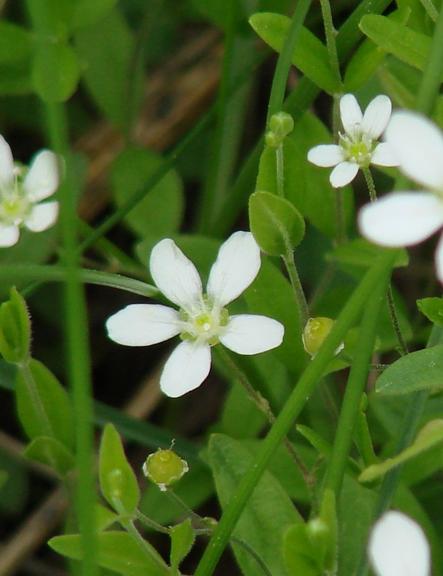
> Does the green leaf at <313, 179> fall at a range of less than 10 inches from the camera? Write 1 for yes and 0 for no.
1
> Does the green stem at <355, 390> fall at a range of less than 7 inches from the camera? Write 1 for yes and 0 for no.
1
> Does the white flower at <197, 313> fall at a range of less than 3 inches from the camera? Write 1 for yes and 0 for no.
0
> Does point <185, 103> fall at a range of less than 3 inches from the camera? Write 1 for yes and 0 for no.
0
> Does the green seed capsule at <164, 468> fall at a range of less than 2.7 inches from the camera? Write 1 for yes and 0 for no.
0
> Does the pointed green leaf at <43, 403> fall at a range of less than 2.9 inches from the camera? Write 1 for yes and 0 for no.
0
